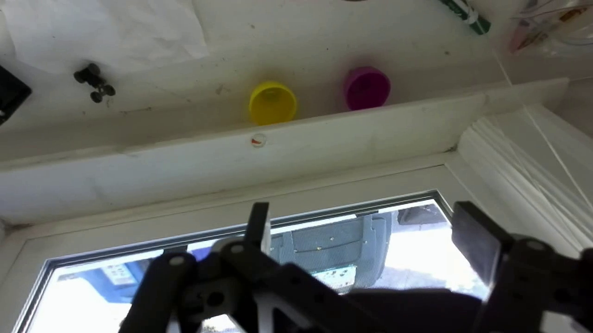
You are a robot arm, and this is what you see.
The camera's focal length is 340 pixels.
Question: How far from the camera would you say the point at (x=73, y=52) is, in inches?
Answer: It's roughly 15.0 in from the lens.

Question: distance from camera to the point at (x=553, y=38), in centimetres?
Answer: Around 45.6 cm.

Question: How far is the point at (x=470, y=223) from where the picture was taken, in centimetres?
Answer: Around 14.2 cm.

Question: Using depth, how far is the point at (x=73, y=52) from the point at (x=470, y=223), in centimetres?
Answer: Somewhere around 43.0 cm.

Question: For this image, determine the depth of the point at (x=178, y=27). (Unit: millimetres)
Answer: 383 mm, roughly.

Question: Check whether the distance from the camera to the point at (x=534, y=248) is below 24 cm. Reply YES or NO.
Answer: YES

